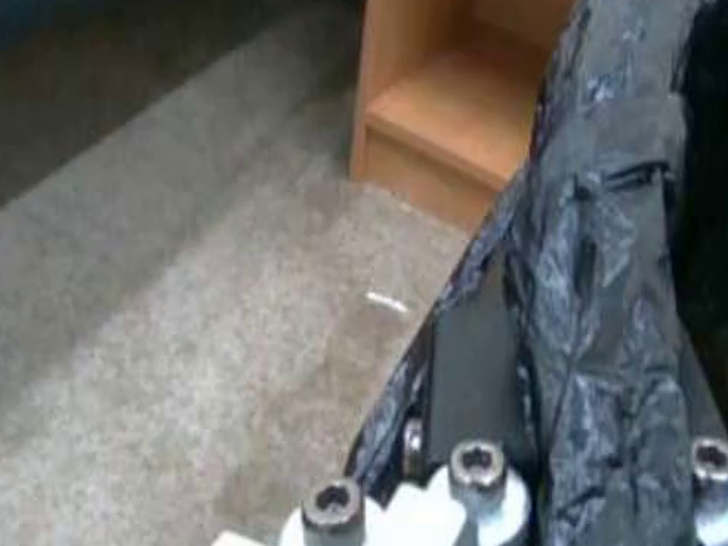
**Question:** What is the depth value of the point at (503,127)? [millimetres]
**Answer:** ~783 millimetres

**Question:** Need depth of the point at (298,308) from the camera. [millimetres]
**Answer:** ~664 millimetres

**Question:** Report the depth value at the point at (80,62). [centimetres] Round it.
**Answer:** ~89 centimetres

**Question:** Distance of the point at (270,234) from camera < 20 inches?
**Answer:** no

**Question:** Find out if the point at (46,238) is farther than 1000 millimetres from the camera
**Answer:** no

